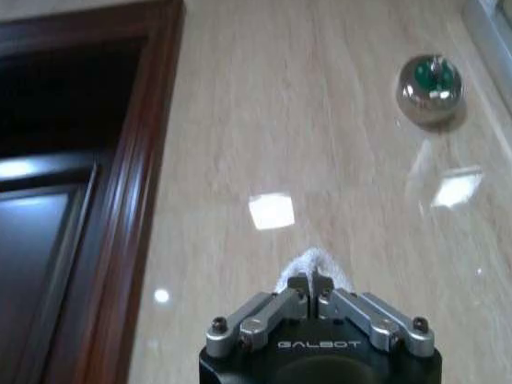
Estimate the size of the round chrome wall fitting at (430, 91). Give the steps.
Actual size: about 8.7 cm
Endpoints: (397, 91), (461, 91)
Apparent size = 461 - 397 = 64 px
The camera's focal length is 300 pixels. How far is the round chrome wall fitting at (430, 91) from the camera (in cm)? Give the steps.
Depth = focal length * actual size / apparent size = 300 * 8.7 / 64 = 40.8 cm
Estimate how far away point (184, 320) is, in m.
0.33
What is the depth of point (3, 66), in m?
0.55
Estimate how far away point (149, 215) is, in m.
0.39
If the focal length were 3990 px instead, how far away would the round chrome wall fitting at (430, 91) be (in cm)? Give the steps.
Depth = focal length * actual size / apparent size = 3990 * 8.7 / 64 = 542.4 cm
